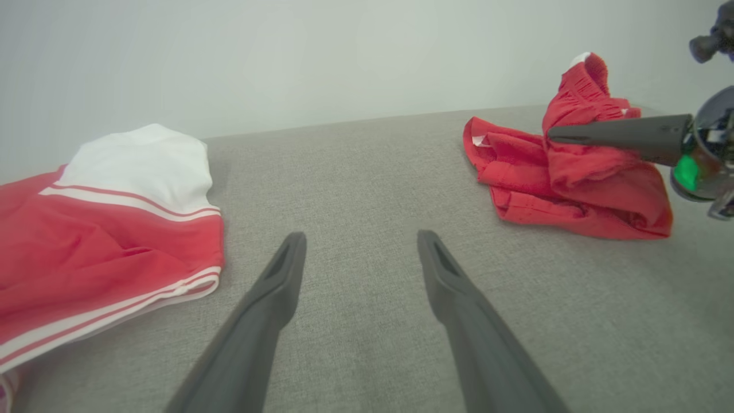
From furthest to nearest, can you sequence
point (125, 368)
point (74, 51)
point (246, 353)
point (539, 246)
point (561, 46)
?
point (561, 46) > point (74, 51) > point (539, 246) > point (125, 368) > point (246, 353)

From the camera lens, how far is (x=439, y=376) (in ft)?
0.510

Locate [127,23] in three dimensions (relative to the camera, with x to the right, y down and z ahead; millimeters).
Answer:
(-365, -299, 404)

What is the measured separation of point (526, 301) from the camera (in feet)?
0.617

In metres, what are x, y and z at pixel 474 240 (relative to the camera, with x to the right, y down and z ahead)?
(0.085, 0.017, 0.223)

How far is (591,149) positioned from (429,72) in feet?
1.482

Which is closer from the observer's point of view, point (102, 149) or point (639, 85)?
point (102, 149)

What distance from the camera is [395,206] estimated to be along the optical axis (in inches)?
9.84

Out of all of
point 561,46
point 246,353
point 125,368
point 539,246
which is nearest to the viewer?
point 246,353

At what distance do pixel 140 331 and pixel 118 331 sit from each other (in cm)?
1.4

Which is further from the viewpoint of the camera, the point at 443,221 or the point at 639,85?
the point at 639,85

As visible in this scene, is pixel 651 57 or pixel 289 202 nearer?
pixel 289 202

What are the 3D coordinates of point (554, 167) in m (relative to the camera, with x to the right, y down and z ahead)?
(0.143, -0.040, 0.211)

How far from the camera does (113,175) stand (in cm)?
21.5

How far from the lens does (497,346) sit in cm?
6.1

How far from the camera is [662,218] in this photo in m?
0.213

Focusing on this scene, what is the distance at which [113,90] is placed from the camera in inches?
17.88

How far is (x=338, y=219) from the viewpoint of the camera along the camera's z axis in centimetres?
23.8

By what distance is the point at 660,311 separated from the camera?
0.187m

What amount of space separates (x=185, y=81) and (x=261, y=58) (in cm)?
13.6

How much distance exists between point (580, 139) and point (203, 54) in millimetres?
545

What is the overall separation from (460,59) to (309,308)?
0.589m

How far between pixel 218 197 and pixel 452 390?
0.796 feet
